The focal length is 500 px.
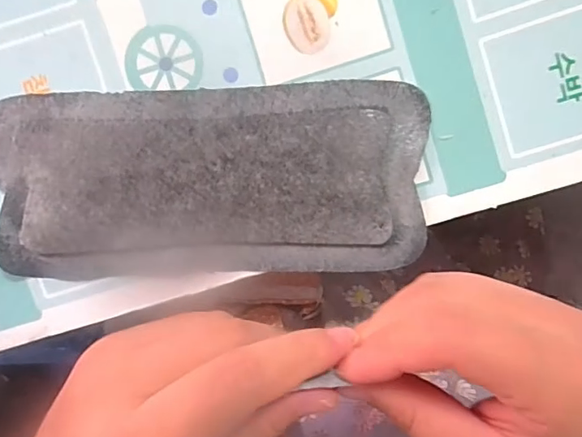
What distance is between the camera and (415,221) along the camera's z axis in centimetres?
26.1

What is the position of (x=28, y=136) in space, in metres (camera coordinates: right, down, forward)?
(-0.137, -0.043, 0.266)

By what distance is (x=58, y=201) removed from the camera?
26.8 cm

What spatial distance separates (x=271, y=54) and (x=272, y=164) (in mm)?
57

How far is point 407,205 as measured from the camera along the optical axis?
261 mm

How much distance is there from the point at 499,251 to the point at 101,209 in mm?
370

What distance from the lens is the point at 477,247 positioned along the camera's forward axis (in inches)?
19.09

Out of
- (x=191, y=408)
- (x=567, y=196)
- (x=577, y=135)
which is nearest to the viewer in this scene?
(x=191, y=408)

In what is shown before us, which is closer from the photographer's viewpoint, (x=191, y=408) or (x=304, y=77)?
(x=191, y=408)

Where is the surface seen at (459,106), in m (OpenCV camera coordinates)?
(0.087, -0.058, 0.259)

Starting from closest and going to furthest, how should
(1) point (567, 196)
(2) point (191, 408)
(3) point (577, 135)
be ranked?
(2) point (191, 408) < (3) point (577, 135) < (1) point (567, 196)

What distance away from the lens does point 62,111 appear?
26.6cm

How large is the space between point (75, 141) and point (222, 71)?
8.5cm

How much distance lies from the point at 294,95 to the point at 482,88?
3.82 inches

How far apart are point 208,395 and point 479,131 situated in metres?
0.189

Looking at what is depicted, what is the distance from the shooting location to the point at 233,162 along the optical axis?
0.263 metres

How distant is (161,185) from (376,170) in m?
0.113

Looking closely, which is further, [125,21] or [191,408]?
[125,21]

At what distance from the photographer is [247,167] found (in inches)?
10.37

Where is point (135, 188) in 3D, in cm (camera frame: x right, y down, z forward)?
(-8.2, -1.6, 26.7)

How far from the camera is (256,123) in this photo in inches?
10.35

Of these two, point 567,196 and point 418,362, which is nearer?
point 418,362

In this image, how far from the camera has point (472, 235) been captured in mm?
495
